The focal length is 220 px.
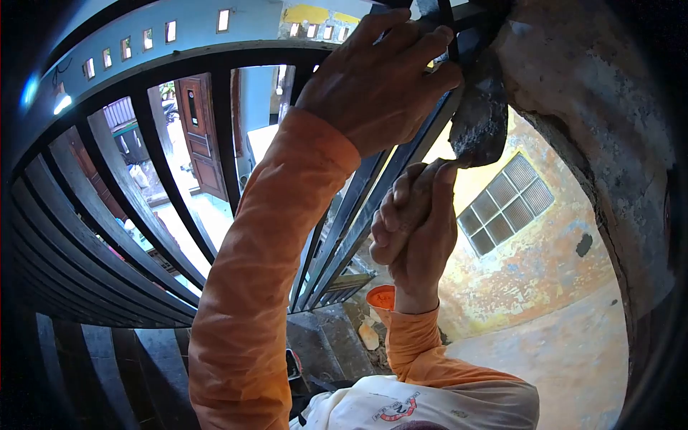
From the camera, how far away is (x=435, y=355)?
0.290 metres

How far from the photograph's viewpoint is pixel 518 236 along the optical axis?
1.103 metres

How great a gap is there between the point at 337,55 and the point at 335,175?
0.095m

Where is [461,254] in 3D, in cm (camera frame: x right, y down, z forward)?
(93.1, 28.2, 159.0)

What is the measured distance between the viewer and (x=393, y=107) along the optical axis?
0.136 metres

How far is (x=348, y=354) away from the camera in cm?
145.9

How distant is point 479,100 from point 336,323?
1.688m

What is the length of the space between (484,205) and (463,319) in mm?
1052

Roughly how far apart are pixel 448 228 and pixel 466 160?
3.40 inches

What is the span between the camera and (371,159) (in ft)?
1.014

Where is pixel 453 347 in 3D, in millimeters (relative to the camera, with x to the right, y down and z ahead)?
(1013, 1206, 1653)

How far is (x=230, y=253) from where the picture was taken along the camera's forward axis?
15.3 centimetres

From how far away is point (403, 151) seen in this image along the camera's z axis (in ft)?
1.096

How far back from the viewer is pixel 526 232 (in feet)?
3.385

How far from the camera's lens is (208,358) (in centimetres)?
13.8

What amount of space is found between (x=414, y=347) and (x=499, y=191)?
51.75 inches

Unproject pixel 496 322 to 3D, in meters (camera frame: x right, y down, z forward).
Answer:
(1.213, 0.824, 1.329)
